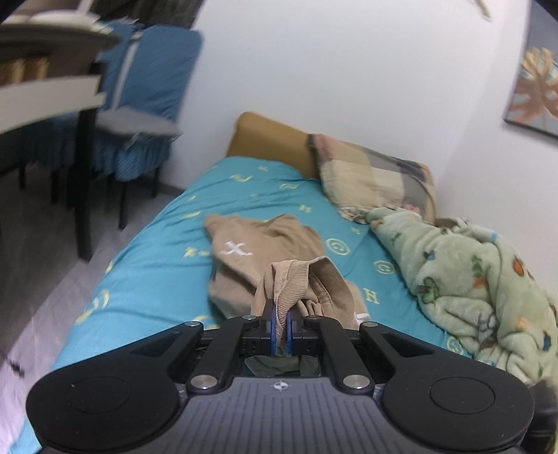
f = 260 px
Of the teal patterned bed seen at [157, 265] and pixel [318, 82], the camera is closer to the teal patterned bed seen at [157, 265].
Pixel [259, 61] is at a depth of 40.2 inches.
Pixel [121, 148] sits 31.2 inches from the camera.
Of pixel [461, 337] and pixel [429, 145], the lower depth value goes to pixel [461, 337].
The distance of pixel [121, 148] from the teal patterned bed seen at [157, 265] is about 27.0 inches.
